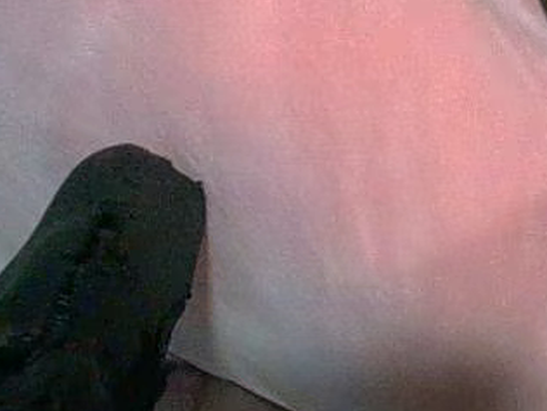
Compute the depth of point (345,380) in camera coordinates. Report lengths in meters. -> 0.103 meters
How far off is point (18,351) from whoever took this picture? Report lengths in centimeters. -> 6.5 centimeters
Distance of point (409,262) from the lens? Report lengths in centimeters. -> 9.9 centimeters
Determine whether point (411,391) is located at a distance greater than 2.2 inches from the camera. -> yes
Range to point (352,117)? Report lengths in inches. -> 3.9 inches
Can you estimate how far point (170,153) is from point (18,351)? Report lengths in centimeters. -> 4.6 centimeters
